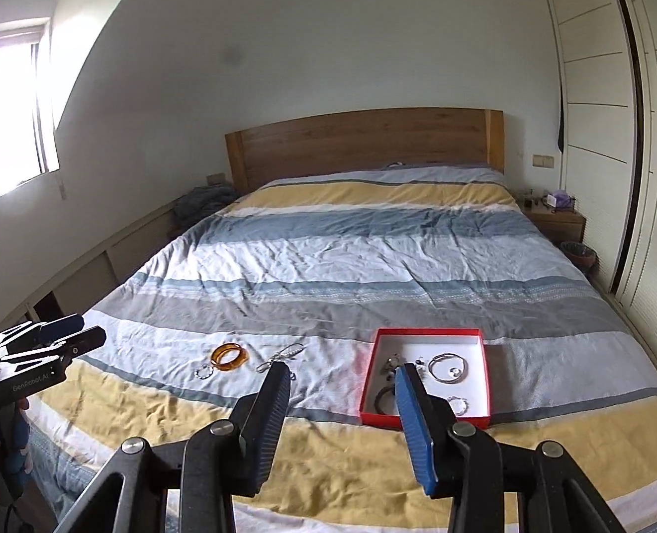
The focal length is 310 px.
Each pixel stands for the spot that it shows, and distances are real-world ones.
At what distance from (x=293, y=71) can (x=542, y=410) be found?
213.6 centimetres

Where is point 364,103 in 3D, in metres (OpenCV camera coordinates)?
(0.218, -1.051, 1.754)

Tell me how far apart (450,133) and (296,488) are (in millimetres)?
1925

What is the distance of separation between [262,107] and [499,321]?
1.96 m

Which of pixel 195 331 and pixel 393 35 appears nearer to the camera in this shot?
pixel 195 331

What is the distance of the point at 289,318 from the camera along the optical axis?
72.1 centimetres

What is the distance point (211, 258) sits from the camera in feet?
3.81

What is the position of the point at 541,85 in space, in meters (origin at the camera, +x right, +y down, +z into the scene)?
(1.367, -1.244, 1.394)

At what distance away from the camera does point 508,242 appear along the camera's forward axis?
960mm

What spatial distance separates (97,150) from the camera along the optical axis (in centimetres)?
133.7

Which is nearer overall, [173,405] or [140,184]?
[173,405]

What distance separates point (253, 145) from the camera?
6.507 feet

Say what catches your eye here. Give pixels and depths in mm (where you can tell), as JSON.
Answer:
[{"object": "shallow red box", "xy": [428, 375]}, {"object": "amber bangle", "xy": [230, 356]}, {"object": "small ring", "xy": [203, 374]}, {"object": "red tray", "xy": [478, 337], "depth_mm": 531}, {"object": "silver chain", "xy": [281, 355]}]

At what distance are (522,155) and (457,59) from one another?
30.01 inches

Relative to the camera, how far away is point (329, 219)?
136.2cm

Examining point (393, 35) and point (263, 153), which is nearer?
point (393, 35)

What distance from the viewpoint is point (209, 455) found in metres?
0.07

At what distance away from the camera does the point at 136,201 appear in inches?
67.55
